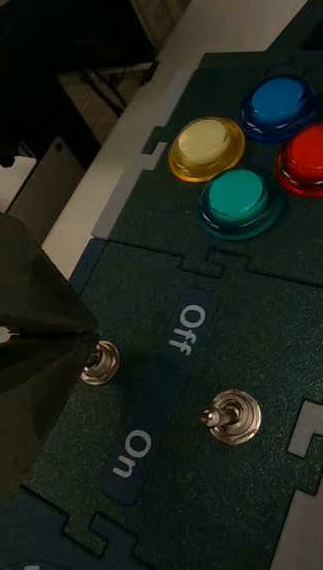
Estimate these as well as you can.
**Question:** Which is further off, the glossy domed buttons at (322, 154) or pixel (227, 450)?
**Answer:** Between pixel (227, 450) and the glossy domed buttons at (322, 154), the one that lies farther from the camera is the glossy domed buttons at (322, 154).

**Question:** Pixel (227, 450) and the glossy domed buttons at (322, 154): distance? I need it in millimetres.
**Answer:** The straight-line distance between pixel (227, 450) and the glossy domed buttons at (322, 154) is 108 millimeters.

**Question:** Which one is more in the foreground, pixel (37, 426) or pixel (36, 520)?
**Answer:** Between pixel (37, 426) and pixel (36, 520), the one that comes first in depth is pixel (37, 426).

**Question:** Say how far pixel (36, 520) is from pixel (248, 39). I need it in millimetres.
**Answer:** The straight-line distance between pixel (36, 520) and pixel (248, 39) is 360 millimeters.

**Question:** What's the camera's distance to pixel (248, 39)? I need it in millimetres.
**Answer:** The range from the camera to pixel (248, 39) is 348 millimeters.

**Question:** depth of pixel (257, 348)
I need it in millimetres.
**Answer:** Pixel (257, 348) has a depth from the camera of 142 millimeters.

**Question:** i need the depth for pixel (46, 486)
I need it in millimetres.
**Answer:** Pixel (46, 486) has a depth from the camera of 144 millimeters.

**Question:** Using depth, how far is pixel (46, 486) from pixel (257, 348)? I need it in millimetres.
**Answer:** The segment joining pixel (46, 486) and pixel (257, 348) has a length of 86 millimeters.

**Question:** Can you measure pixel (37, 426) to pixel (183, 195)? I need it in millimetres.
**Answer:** Taking depth into account, pixel (37, 426) and pixel (183, 195) are 120 millimeters apart.

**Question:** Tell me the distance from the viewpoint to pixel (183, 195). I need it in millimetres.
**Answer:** Measured from the camera, pixel (183, 195) is 182 millimeters away.

